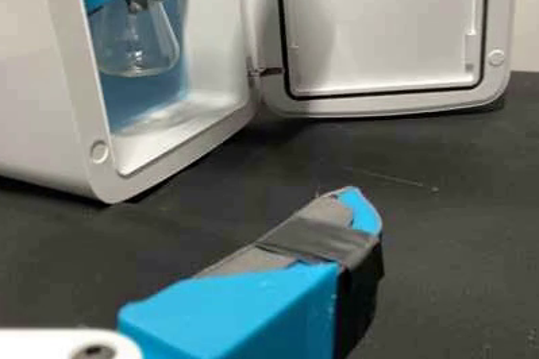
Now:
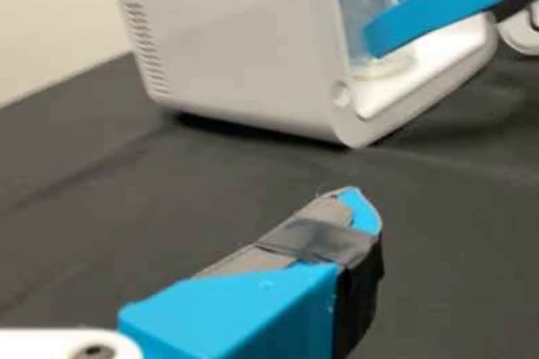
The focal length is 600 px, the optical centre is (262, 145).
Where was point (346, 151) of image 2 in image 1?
[104, 207]
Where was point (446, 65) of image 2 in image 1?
[211, 125]
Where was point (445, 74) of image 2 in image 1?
[210, 133]
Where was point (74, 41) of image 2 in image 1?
out of view
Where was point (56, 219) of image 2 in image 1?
out of view
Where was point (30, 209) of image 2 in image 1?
out of view
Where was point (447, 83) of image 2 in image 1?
[212, 141]
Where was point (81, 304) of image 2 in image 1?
out of view
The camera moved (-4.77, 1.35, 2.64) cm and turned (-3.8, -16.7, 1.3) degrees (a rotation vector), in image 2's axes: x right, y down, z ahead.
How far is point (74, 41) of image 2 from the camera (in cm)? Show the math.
Same point in image 1: out of view, so can't triangulate
Estimated depth ≈ 105.9 cm
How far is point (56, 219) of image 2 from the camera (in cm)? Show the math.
Same point in image 1: out of view, so can't triangulate
Estimated depth ≈ 50.8 cm
